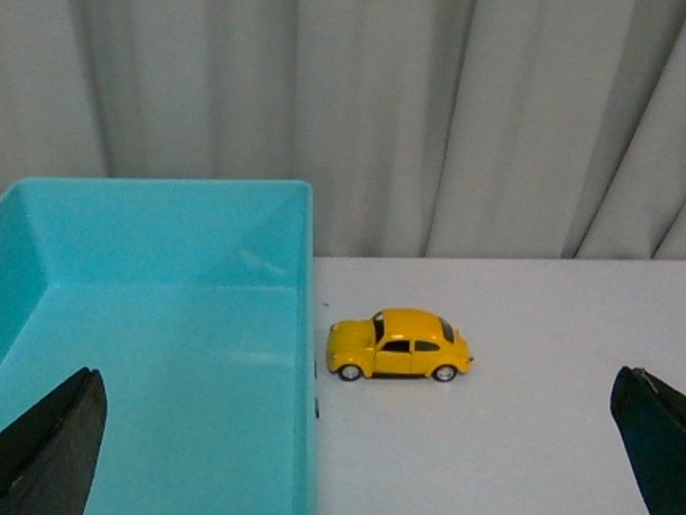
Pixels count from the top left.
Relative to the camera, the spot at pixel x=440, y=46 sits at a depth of 50.1 cm.
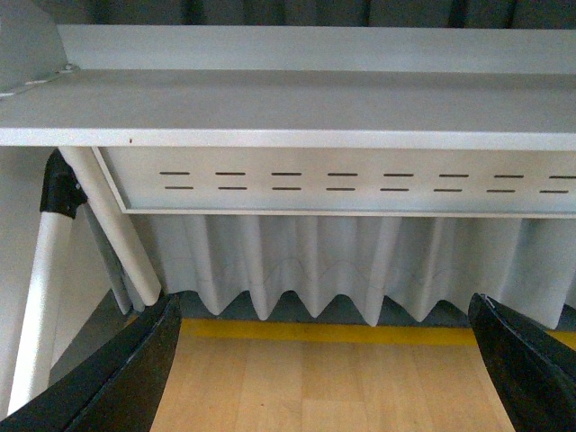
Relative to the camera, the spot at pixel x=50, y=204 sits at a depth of 49.9 cm.
